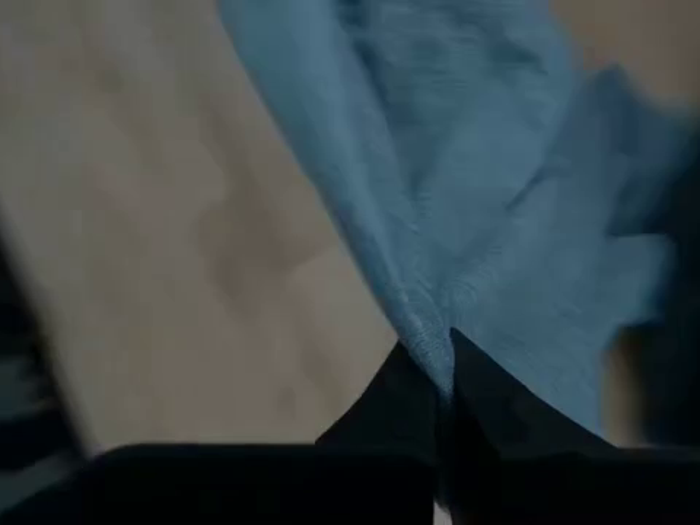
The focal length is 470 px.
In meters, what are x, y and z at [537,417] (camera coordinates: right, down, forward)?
(0.026, 0.021, 0.063)

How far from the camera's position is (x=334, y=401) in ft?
1.165

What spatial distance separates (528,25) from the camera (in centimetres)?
34.4

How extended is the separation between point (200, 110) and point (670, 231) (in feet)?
1.235

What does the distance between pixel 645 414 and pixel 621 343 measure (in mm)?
51

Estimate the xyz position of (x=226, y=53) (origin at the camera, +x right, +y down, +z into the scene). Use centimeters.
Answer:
(-10.3, -17.6, 40.6)

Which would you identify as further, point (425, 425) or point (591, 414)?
point (591, 414)

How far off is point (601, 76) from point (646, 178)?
8.5 centimetres

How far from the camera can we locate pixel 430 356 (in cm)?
8.6

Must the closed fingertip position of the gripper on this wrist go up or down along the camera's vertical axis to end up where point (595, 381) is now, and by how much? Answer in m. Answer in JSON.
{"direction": "down", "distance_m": 0.065}

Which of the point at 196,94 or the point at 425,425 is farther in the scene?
the point at 196,94

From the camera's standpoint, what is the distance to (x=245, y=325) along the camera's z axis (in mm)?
375

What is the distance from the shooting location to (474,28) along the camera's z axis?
342 mm

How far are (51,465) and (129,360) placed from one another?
0.105 metres

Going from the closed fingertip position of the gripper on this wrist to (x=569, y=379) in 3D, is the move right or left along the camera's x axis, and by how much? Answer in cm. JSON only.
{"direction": "right", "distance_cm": 13.2}

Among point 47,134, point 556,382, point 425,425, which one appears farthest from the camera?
point 47,134

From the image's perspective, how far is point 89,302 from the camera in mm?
403

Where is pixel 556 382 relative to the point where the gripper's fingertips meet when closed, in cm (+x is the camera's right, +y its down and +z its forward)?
(12.2, 6.3, 20.3)

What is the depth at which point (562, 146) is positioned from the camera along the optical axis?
32.9 centimetres

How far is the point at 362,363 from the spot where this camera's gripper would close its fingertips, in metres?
0.253

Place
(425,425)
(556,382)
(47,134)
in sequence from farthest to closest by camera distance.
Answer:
(47,134), (556,382), (425,425)

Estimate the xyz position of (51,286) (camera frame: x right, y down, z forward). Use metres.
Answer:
(-0.247, 0.020, 0.412)

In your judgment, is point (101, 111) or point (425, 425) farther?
point (101, 111)

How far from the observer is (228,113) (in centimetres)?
39.9

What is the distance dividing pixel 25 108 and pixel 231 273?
24.7cm

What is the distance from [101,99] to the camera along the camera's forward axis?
424 millimetres

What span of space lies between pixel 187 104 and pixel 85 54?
0.366 feet
